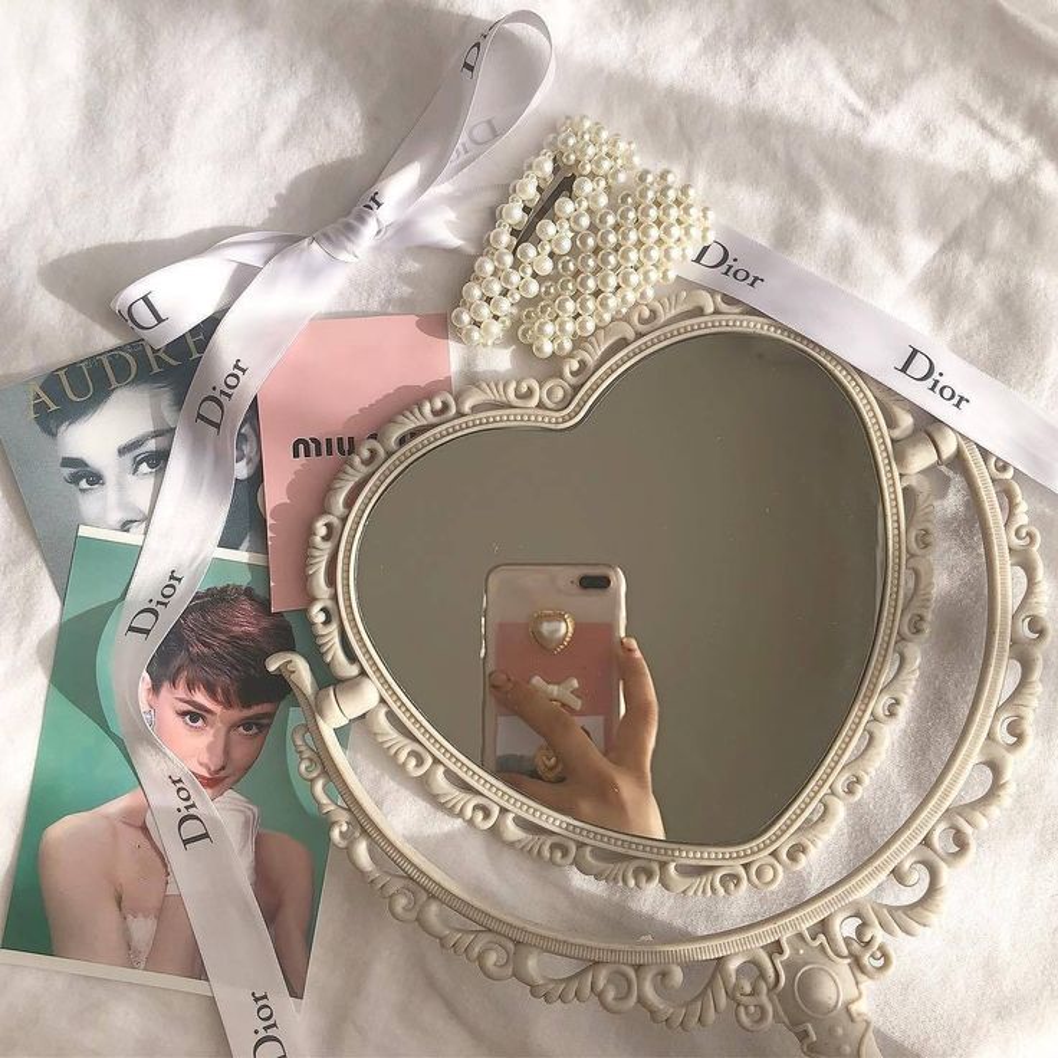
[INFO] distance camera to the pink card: 47.5 cm
